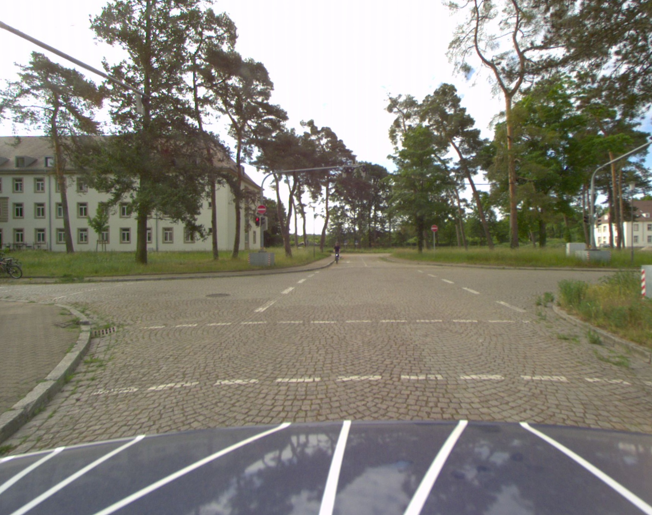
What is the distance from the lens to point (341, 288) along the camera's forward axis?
13.1 meters

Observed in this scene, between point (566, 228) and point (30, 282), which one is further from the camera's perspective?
point (566, 228)

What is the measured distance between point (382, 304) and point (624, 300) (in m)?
5.49

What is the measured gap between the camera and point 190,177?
21.7 meters

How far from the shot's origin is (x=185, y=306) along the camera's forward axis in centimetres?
1017

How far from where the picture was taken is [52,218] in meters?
49.6

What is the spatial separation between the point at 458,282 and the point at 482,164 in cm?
2148

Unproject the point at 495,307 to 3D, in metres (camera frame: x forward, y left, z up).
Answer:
(8.86, -4.55, -1.33)

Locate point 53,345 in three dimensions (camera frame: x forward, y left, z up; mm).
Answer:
(6429, 4752, -1540)

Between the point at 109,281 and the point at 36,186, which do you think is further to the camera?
the point at 36,186

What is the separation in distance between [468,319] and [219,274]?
1552 cm

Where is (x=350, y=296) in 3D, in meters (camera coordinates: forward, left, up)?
(11.07, -0.86, -1.24)

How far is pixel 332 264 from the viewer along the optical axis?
96.5ft

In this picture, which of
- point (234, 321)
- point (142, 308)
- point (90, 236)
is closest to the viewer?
point (234, 321)

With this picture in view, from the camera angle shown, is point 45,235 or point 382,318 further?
point 45,235

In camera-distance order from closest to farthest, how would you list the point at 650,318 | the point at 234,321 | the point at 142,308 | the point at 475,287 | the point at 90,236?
the point at 650,318
the point at 234,321
the point at 142,308
the point at 475,287
the point at 90,236

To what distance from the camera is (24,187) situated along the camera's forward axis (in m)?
49.7

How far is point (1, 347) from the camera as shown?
6.29 metres

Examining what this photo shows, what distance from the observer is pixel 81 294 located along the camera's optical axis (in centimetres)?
1290

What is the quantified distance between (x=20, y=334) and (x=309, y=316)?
221 inches

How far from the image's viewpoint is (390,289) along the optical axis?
495 inches

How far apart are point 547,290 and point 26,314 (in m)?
15.8

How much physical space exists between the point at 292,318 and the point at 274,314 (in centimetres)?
59
